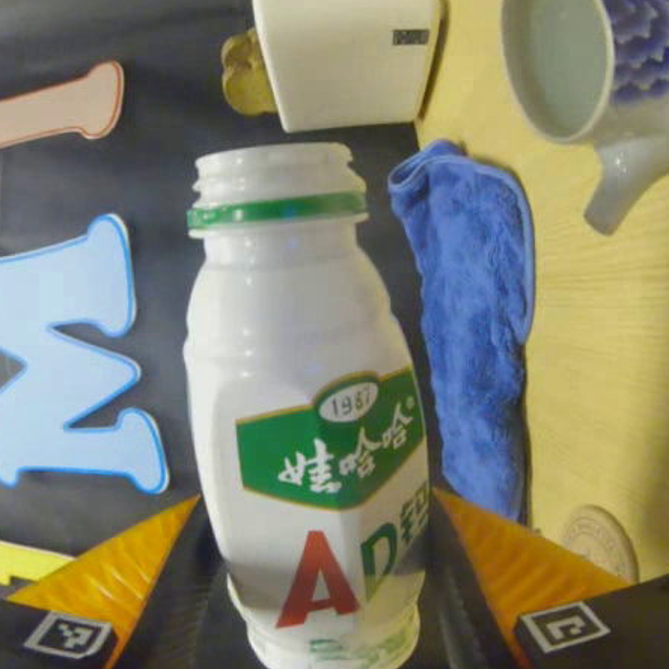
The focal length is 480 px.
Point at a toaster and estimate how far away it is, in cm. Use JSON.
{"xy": [342, 36], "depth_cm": 34.0}
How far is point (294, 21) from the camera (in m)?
0.32
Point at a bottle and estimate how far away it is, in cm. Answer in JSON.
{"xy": [305, 406], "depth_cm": 8.6}
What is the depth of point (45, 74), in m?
0.61
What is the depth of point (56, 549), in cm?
60.6
